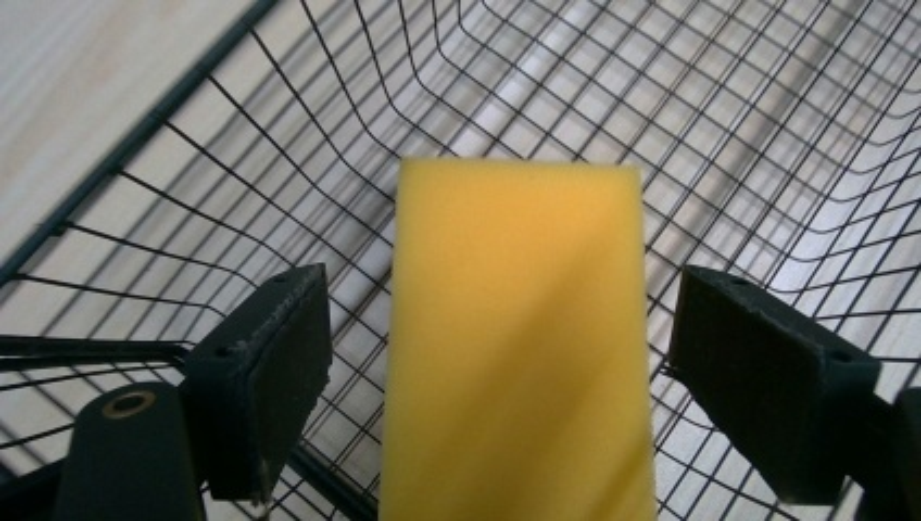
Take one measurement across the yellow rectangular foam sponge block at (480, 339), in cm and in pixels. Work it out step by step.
Physical size ≈ 6.5 cm
Edges: (392, 339), (644, 339)
Apparent size = 644 - 392 = 252 px
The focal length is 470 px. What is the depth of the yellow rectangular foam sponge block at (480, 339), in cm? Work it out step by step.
Depth = focal length * physical size / apparent size = 470 * 6.5 / 252 = 12.1 cm
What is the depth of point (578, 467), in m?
0.115
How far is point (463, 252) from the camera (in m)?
0.125
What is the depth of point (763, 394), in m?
0.072
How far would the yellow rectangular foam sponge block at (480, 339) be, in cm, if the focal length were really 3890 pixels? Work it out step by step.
Depth = focal length * physical size / apparent size = 3890 * 6.5 / 252 = 100.3 cm
